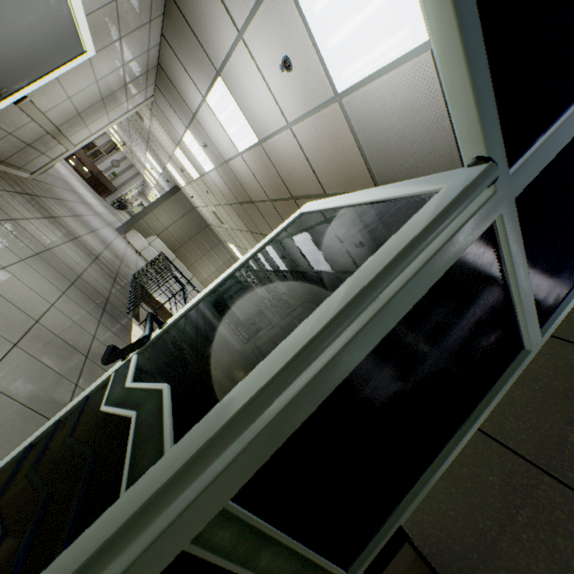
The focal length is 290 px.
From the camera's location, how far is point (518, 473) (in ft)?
2.95

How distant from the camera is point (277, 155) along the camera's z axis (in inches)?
168

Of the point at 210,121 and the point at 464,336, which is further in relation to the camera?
the point at 210,121

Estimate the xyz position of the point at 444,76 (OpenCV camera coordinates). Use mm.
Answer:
(375, -501, 683)

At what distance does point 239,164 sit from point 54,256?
11.4 ft

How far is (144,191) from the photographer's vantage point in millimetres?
33688

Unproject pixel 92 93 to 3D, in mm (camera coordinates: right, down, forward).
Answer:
(-3185, -3170, 4707)

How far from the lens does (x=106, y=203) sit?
1966cm

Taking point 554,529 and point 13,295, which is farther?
point 13,295

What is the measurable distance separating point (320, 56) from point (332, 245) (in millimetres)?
2439

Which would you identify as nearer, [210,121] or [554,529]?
[554,529]

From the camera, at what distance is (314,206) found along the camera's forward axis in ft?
4.82

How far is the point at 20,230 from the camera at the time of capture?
12.0 ft

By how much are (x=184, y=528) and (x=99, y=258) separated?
6.62 metres

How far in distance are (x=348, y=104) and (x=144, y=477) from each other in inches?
119

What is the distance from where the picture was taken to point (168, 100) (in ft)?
20.3

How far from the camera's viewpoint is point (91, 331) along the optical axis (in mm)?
3166

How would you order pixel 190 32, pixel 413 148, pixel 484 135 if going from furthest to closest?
pixel 190 32 > pixel 413 148 > pixel 484 135

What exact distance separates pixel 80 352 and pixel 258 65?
3505mm

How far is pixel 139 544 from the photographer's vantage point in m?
0.56

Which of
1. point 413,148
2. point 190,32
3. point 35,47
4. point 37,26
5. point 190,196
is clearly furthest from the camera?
point 190,196

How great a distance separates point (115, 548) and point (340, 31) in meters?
3.06

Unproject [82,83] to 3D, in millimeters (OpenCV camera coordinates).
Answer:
(-3010, -2983, 4215)
